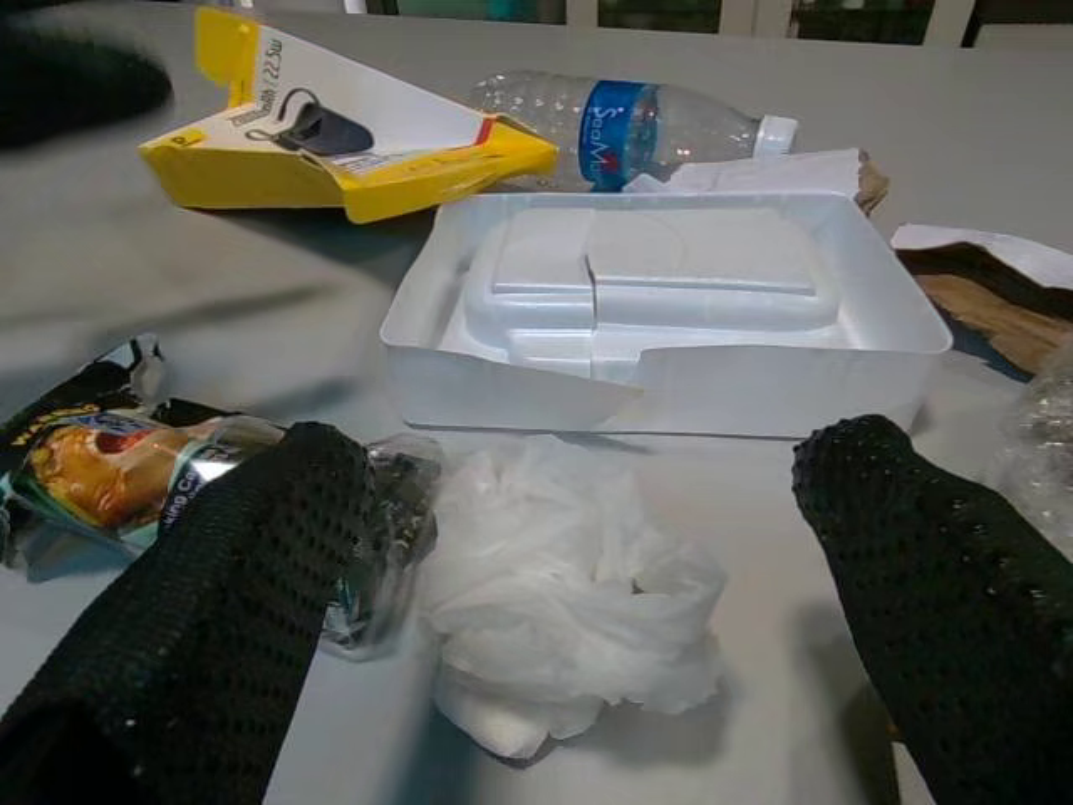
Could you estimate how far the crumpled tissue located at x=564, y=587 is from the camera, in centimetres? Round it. Approximately 11 centimetres.
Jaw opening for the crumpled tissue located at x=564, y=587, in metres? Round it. I'd put it at 0.05 metres.
